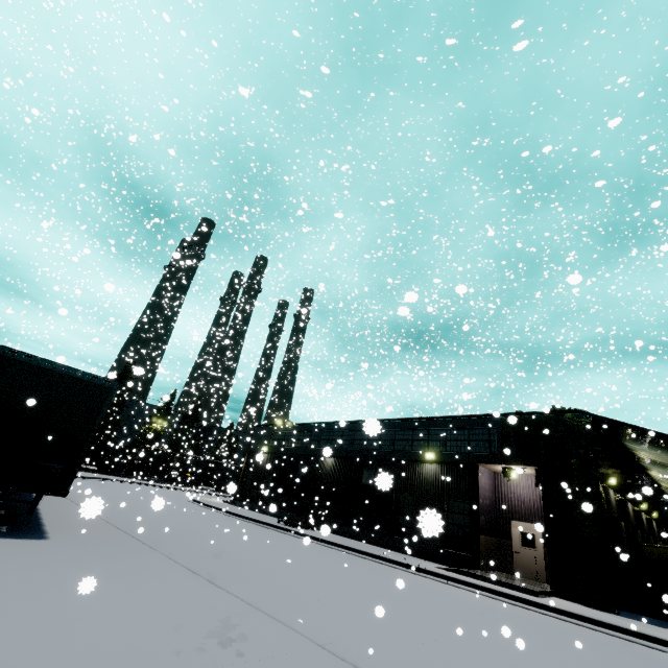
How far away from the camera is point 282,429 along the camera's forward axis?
108 feet

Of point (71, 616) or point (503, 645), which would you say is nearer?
point (71, 616)

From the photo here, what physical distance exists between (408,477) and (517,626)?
1204 cm

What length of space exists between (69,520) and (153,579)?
20.7 ft

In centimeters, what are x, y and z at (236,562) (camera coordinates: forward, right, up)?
(1034, -302, -706)

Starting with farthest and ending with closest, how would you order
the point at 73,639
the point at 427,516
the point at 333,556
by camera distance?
the point at 333,556, the point at 73,639, the point at 427,516

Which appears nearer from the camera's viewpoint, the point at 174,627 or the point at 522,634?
the point at 174,627

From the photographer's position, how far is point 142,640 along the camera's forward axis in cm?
395

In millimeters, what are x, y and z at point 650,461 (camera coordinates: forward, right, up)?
(19031, 18050, -7285)

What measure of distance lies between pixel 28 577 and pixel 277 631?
3.96 meters

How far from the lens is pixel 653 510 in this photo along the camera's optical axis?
27.5 m

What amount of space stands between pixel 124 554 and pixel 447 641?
7238mm

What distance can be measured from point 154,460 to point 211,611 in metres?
60.5

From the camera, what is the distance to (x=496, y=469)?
1864 cm

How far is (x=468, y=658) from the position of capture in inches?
245

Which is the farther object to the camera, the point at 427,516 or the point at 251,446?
the point at 251,446

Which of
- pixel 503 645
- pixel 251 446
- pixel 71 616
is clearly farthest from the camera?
pixel 251 446

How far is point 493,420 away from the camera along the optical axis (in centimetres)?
1902

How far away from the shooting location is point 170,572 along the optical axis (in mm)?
6895

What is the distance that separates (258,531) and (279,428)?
14.6 m

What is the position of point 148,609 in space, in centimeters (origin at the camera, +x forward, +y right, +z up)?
(489, -271, -403)

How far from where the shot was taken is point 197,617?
4.93 m

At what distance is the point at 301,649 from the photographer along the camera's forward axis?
4.53 metres
